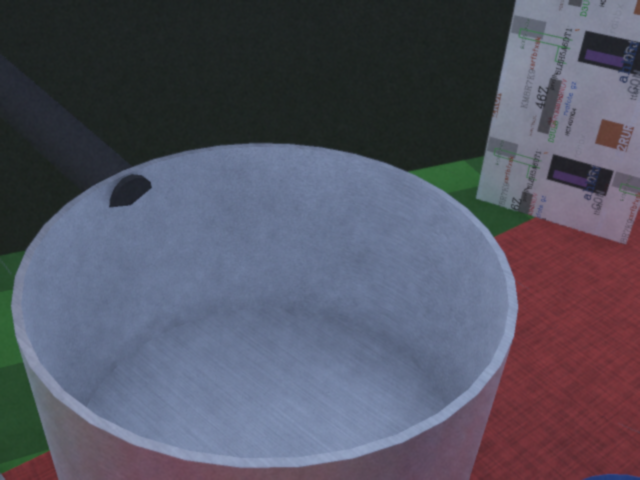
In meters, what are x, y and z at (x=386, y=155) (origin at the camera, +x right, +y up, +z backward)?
(0.081, 0.103, -0.933)

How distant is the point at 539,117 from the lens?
0.43m

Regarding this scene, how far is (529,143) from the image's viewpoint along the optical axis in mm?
445

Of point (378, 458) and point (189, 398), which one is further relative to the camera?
point (189, 398)

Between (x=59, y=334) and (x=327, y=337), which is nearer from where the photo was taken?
(x=59, y=334)

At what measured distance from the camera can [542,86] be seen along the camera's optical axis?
0.42 m

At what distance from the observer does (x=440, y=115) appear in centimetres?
93.3

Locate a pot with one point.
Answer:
(254, 312)

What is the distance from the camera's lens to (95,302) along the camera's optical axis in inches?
12.57

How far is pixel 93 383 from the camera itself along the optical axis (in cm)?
33.2

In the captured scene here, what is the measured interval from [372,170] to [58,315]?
0.458 feet

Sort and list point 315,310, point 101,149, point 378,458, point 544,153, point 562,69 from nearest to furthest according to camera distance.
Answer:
point 378,458, point 101,149, point 315,310, point 562,69, point 544,153

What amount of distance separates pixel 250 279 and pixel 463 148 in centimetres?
66.0

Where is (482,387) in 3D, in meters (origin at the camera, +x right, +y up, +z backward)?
(0.048, -0.043, -0.225)

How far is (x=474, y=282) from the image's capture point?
298 millimetres

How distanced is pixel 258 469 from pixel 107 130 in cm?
61.8

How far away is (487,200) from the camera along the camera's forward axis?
47.8cm

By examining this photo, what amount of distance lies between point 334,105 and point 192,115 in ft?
0.54
